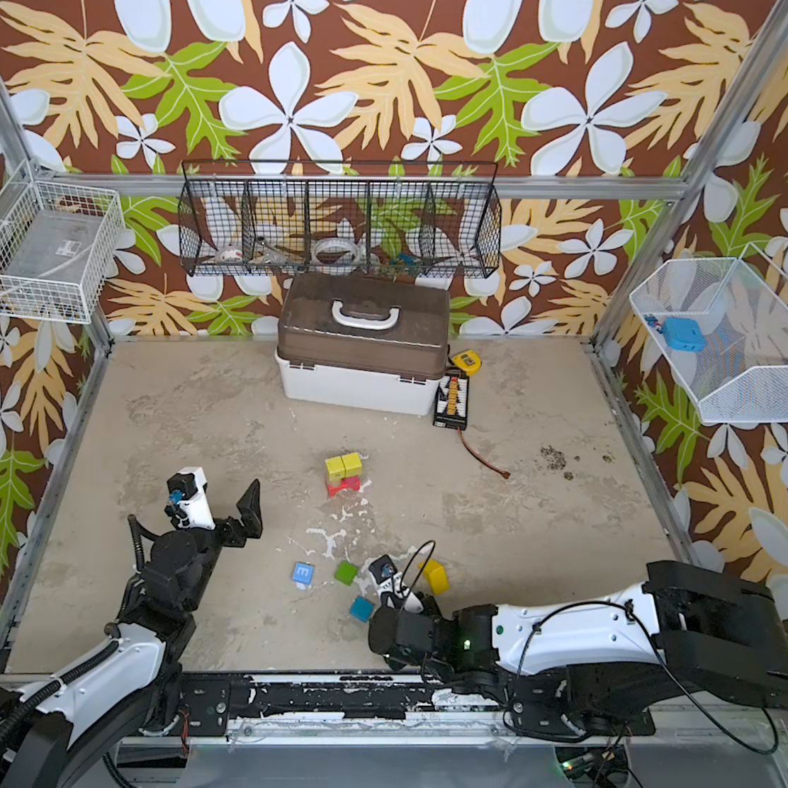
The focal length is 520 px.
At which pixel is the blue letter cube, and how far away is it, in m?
(302, 571), 0.869 m
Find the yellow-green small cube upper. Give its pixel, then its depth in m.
(352, 463), 0.919 m
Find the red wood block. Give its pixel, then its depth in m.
(346, 482), 0.949 m
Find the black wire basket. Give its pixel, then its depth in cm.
(249, 217), 98.3 cm
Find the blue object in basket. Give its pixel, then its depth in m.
(683, 334), 0.869 m
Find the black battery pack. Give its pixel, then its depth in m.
(450, 397), 1.098 m
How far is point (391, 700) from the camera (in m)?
0.768
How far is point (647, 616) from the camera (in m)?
0.461
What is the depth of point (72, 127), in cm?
88.7
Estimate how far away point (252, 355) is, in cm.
120.4
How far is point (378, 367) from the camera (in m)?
0.966
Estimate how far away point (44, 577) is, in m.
0.882
